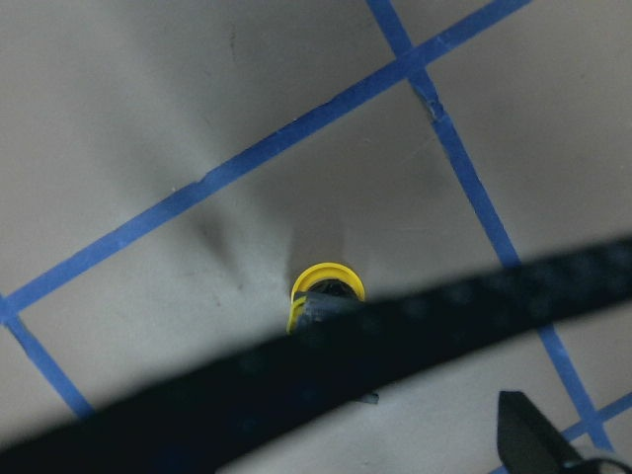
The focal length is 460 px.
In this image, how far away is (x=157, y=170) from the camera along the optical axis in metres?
0.217

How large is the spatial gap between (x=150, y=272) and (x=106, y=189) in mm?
45

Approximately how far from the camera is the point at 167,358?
0.780ft

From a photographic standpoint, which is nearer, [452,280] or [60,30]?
[60,30]

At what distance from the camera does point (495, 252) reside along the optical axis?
24.3 centimetres

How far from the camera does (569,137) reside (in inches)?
9.18

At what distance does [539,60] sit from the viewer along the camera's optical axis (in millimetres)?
223

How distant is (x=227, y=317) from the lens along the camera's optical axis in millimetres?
236

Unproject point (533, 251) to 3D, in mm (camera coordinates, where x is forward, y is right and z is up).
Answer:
(245, 114, -8)

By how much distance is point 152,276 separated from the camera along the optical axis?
8.97 inches

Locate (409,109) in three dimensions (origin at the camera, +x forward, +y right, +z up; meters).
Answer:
(0.222, 0.043, 0.062)

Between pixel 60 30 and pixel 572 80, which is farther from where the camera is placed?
pixel 572 80

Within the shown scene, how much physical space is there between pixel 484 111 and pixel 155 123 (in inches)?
6.25

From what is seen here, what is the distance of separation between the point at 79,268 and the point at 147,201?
0.048 metres

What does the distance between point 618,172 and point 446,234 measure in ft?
0.319

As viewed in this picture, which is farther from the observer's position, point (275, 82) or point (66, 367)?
point (66, 367)

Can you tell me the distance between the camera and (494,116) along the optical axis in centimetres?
22.7

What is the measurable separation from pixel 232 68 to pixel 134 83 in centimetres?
4.5

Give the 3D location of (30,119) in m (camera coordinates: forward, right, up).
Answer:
(0.207, -0.132, 0.053)

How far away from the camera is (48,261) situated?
0.221 meters

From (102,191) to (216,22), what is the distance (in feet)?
0.311
